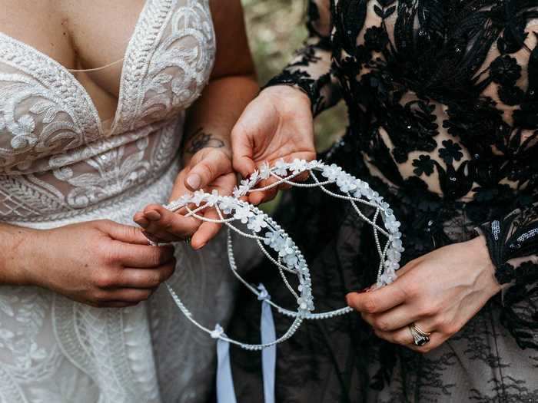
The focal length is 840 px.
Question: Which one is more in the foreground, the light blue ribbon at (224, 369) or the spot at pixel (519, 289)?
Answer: The spot at pixel (519, 289)

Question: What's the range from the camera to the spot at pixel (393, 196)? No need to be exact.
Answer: 76 centimeters

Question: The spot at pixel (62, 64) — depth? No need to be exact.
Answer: 67 centimeters

